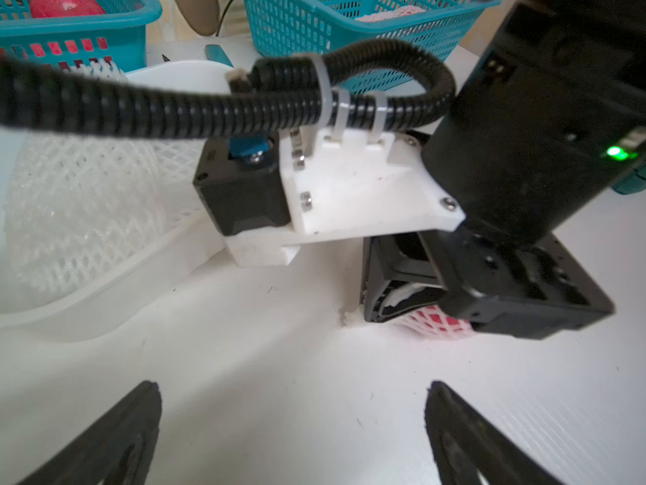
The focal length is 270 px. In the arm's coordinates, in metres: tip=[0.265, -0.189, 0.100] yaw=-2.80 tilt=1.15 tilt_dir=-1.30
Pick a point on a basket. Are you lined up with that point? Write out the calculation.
Basket: at (293, 26)
Where the gripper would land if lowered vertically: (272, 426)
Gap right in the picture ≈ 0.002 m
Gap up in the picture ≈ 0.375 m
Picture right, in the arm's axes = (cos(yaw), sin(yaw)) = (cos(-2.80), sin(-2.80)) = (-0.942, -0.335)
Picture up, in the arm's axes = (-sin(yaw), cos(yaw)) = (0.335, -0.942)
Move = gap right × picture right + gap up × picture up = 0.002 × (-0.942, -0.335) + 0.375 × (0.335, -0.942) = (0.124, -0.354) m
Goal = tip + move = (0.265, -0.189) + (0.124, -0.354) = (0.389, -0.543) m
Length of the move = √(0.124² + (-0.354)²) = 0.375 m
Lined up (within 0.02 m)? 0.375 ≥ 0.02, so no
